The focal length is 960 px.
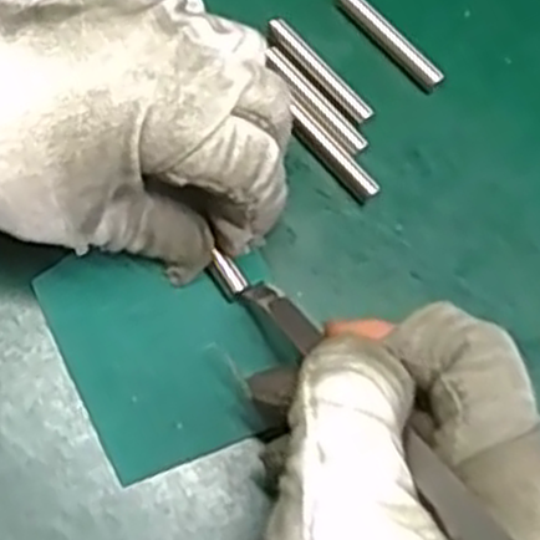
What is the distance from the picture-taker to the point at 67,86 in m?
0.236

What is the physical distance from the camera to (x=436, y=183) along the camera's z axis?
0.317m

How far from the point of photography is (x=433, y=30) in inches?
13.22

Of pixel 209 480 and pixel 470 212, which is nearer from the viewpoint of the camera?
pixel 209 480

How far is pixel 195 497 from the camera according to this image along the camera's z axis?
0.911 feet

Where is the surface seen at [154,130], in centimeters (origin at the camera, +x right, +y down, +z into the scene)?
(-2.9, -3.6, 24.1)

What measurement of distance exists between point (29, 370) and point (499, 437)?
138 millimetres

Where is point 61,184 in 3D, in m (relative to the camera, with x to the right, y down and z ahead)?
(-0.054, -0.022, 0.245)

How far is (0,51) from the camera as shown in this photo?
0.238 m

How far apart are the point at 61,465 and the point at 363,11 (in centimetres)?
17.9

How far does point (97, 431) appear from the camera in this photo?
0.922 ft

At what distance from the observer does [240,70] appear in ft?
0.861

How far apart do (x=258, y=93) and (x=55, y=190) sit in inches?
2.50

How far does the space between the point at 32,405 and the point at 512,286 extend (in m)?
0.150

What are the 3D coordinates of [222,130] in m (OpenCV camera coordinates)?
(-0.013, -0.037, 0.250)

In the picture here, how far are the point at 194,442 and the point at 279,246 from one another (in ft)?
0.211

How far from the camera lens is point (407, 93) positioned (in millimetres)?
327

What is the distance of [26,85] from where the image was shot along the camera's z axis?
23.5cm

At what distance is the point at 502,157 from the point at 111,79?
14.5 centimetres
